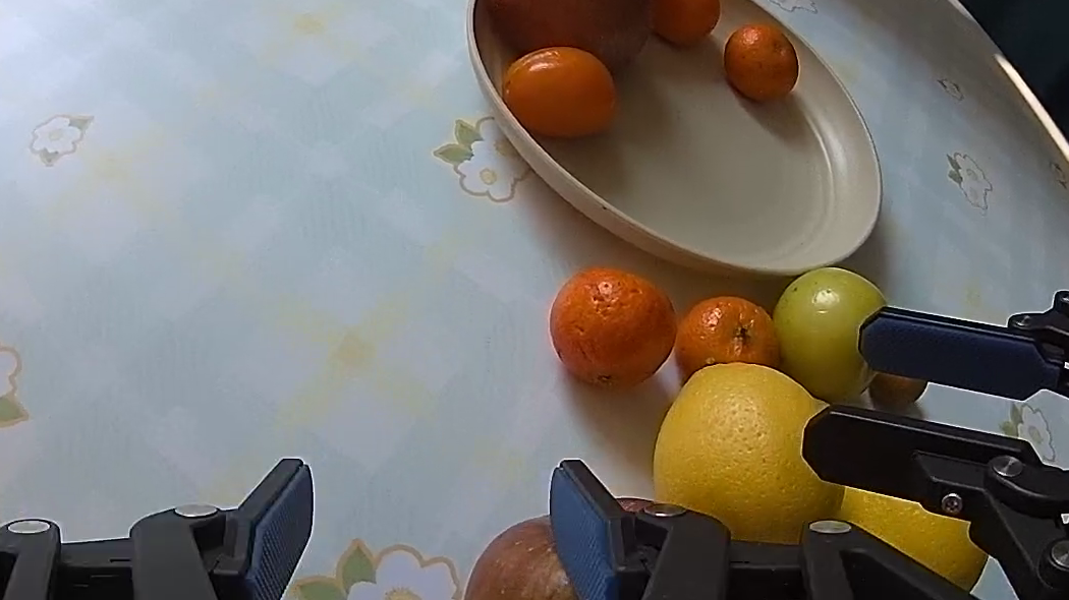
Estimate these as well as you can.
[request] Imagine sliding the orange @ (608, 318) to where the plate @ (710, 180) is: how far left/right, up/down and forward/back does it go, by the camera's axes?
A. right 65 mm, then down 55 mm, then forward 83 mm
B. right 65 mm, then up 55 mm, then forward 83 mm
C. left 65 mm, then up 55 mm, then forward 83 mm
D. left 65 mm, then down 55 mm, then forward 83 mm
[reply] B.
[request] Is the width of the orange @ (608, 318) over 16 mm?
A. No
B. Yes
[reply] B.
